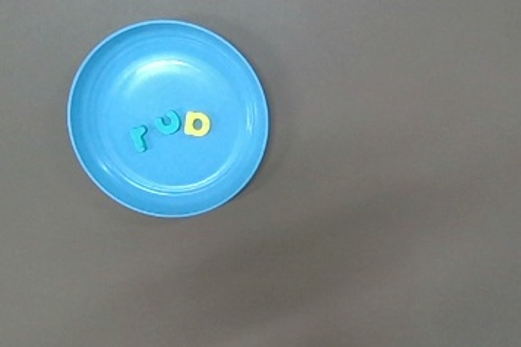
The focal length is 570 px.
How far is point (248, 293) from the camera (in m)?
0.648
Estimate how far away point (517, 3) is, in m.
0.585
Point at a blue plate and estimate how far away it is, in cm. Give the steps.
Position in the image: (167, 103)
Edges: (68, 118), (267, 118)
Span in pixels = 267 - 68 = 199 px
Physical span ~ 19.7 cm
Distance = focal length * physical span / span in pixels = 570 * 19.7 / 199 = 56.4 cm
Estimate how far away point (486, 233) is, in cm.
65.2
